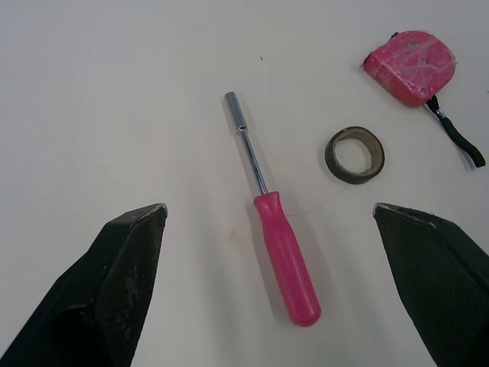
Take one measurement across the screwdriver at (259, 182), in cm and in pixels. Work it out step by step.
Actual size ~ 17.9 cm
Edge pixels: (228, 92), (309, 325)
Size in pixels = sqrt((309 - 228)**2 + (325 - 92)**2) = 247 px
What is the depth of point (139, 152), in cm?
23.0
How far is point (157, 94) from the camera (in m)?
0.246
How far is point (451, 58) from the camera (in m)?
0.240
